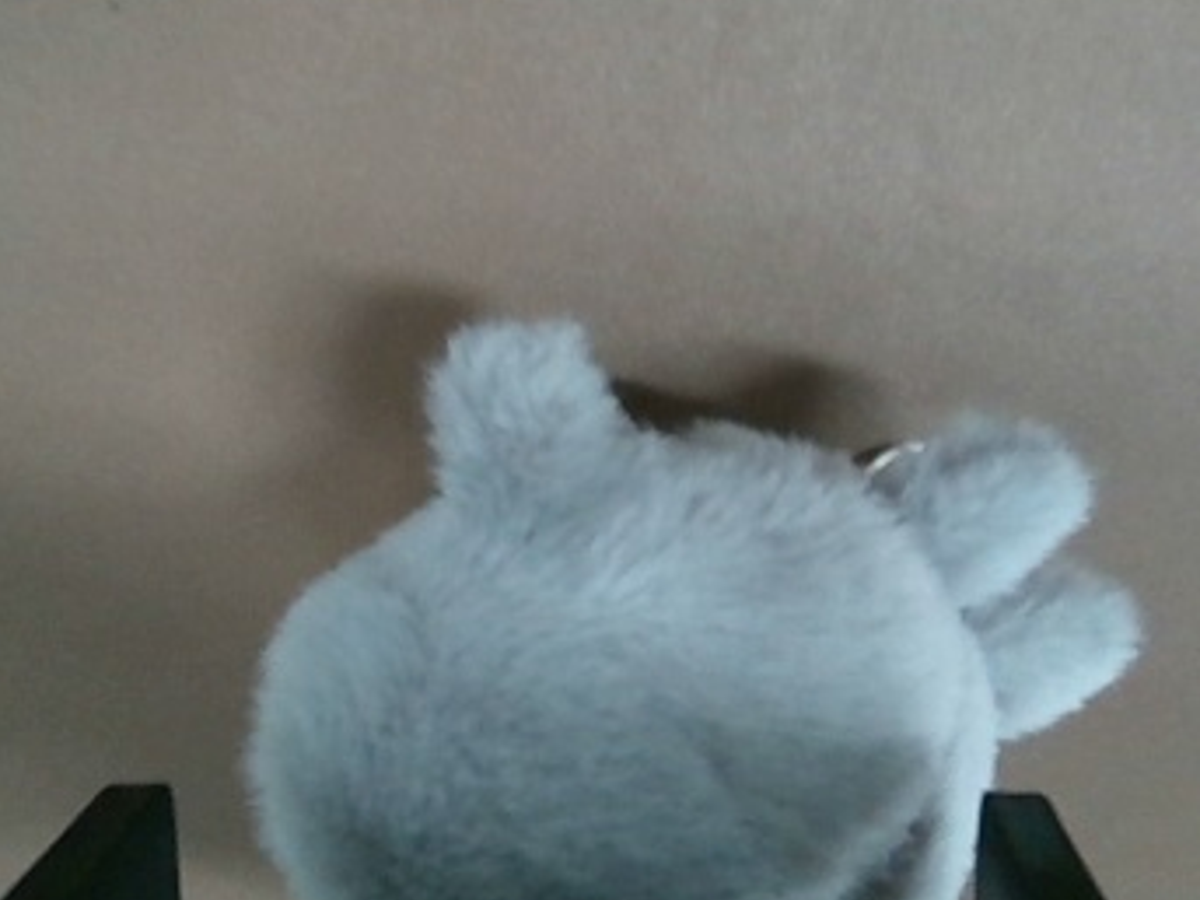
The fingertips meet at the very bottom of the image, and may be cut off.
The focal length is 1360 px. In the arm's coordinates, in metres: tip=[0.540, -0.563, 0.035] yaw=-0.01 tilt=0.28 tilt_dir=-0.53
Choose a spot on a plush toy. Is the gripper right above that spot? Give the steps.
Plush toy: at (624, 751)
Spot straight below the gripper: (576, 867)
Gap right in the picture ≈ 0.003 m
Gap up in the picture ≈ 0.024 m
Picture right, in the arm's axes = (cos(yaw), sin(yaw)) = (cos(-0.01), sin(-0.01)) = (1.000, -0.010)
Picture up, in the arm's axes = (-sin(yaw), cos(yaw)) = (0.010, 1.000)
Move = gap right × picture right + gap up × picture up = 0.003 × (1.000, -0.010) + 0.024 × (0.010, 1.000) = (0.003, 0.024) m
New position = tip + move = (0.540, -0.563) + (0.003, 0.024) = (0.543, -0.539) m
Length of the move = √(0.003² + 0.024²) = 0.024 m
Lined up (within 0.02 m)? 0.024 ≥ 0.02, so no
